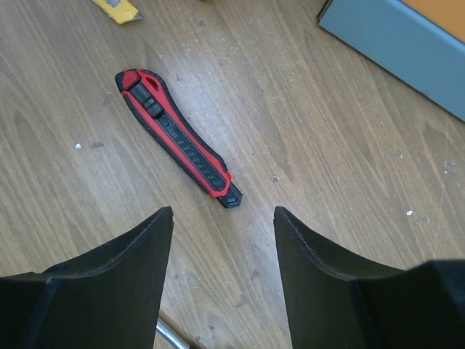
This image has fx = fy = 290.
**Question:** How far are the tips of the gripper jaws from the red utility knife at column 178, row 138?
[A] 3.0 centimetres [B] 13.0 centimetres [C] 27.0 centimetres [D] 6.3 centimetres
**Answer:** [B]

